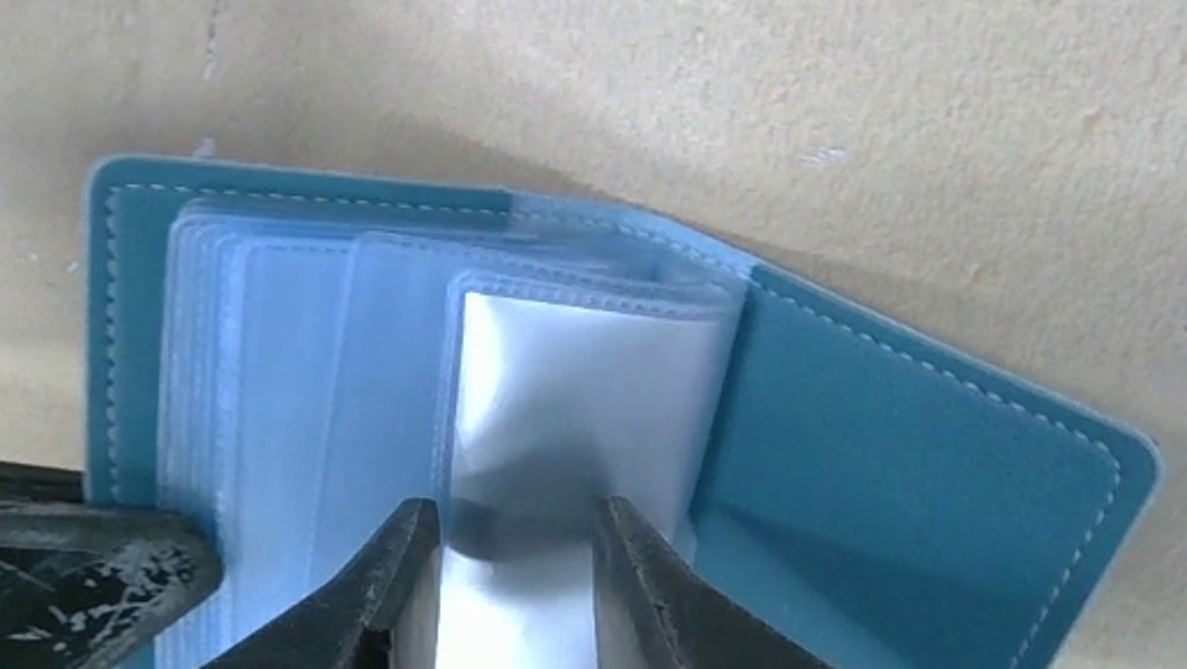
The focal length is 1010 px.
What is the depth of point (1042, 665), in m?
0.148
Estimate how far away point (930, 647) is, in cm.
15.1
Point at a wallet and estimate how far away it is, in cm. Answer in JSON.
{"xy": [510, 354], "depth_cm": 13.4}
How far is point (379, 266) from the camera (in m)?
0.135
